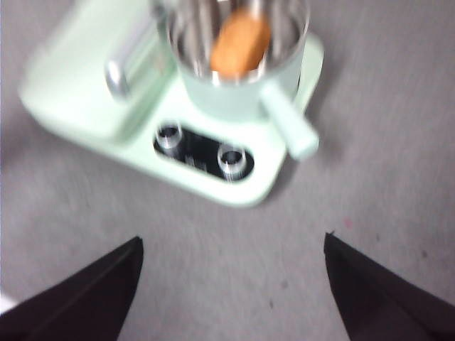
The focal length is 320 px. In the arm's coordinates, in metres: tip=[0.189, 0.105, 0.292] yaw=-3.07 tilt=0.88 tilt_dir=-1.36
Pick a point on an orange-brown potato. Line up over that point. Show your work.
Orange-brown potato: pixel (242, 42)
Going straight down, the gripper lands at: (269, 311)
Gap right in the image: about -0.011 m
Gap up in the image: about 0.257 m
Image right, in the arm's axes = (cos(yaw), sin(yaw)) = (cos(-3.07), sin(-3.07)) = (-0.997, -0.072)
Image up, in the arm's axes = (-sin(yaw), cos(yaw)) = (0.072, -0.997)
Move = gap right * image right + gap up * image up = -0.011 * (-0.997, -0.072) + 0.257 * (0.072, -0.997) = (0.029, -0.255) m
New position = tip + move = (0.189, 0.105) + (0.029, -0.255) = (0.218, -0.150) m
Distance to move = sqrt(0.029^2 + (-0.255)^2) = 0.257 m
Lined up before the move (within 0.02 m)? 0.257 >= 0.02, so no
